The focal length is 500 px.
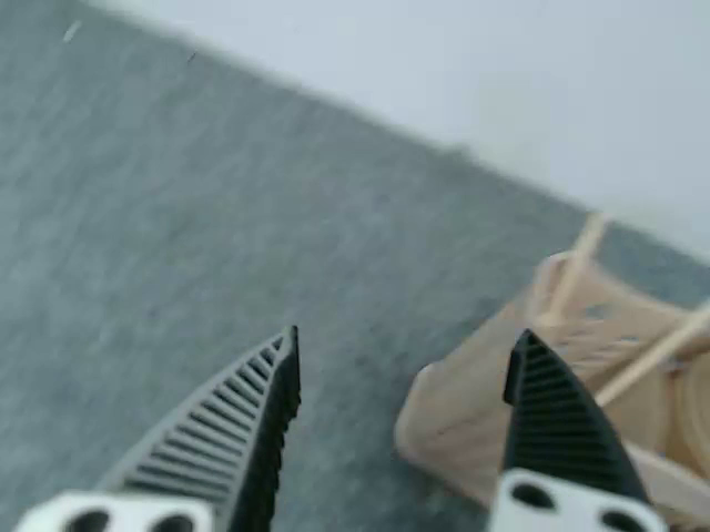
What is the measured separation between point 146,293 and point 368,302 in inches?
5.86

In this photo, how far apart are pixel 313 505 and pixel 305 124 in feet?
0.89

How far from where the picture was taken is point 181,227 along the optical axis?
0.34 metres

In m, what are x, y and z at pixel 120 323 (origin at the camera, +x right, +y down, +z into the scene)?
(-0.136, 0.035, 0.304)

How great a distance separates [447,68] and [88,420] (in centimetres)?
35.5

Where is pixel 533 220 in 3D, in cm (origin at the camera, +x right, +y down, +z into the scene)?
(15.3, -3.6, 41.2)

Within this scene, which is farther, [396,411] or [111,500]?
[396,411]

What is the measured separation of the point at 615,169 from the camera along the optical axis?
1.367ft

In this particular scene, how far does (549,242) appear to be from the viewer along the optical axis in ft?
1.34

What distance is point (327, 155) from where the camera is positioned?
0.39m

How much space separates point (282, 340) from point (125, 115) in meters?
0.30

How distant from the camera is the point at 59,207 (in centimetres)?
31.9

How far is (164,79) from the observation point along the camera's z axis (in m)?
0.37

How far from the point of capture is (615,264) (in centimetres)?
39.1

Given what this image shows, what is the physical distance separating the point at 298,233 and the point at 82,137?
158 mm

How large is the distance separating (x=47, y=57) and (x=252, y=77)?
141 millimetres

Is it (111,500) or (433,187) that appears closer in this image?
(111,500)

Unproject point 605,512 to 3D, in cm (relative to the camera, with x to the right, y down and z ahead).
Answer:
(3.6, 3.5, 7.1)

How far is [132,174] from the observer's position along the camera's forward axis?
34.0cm

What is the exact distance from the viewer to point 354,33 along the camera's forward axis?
403mm
